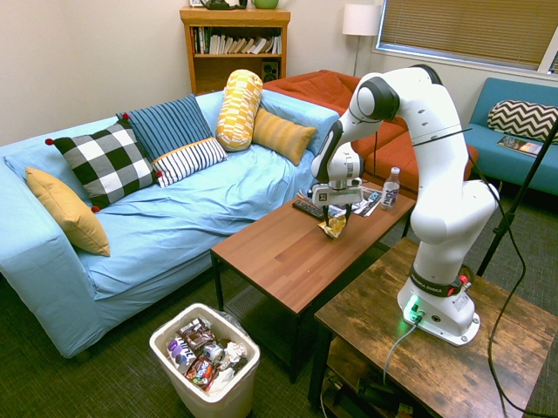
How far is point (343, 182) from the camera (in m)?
1.300
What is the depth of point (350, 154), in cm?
119.9
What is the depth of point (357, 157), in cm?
119.4
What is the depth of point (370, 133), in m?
1.034
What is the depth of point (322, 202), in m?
1.349
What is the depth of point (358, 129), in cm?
101.8
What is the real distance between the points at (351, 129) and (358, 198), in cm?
39.9
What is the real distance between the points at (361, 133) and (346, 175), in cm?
19.7
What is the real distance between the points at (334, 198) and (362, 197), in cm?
11.1
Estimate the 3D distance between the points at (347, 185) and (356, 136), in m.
0.299
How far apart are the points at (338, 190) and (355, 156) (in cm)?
17.3
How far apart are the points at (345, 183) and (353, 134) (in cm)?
29.9
